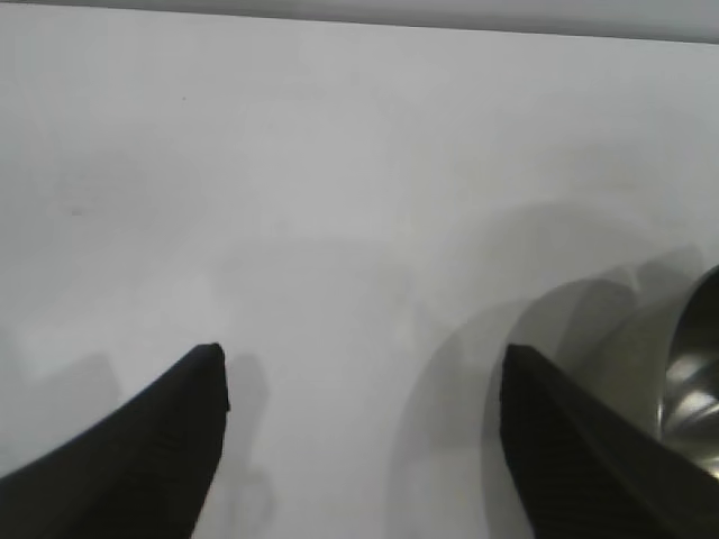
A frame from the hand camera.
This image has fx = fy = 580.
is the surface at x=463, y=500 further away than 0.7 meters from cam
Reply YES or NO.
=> NO.
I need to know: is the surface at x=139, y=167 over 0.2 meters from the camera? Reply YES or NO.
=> YES.
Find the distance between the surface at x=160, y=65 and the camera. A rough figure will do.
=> About 0.27 meters.
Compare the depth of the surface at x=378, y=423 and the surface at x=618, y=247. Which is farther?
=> The surface at x=618, y=247.
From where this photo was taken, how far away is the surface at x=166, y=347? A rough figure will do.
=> About 0.23 meters.
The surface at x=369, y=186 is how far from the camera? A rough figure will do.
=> About 0.31 meters.
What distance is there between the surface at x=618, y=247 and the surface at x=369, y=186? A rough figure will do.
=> About 0.18 meters.
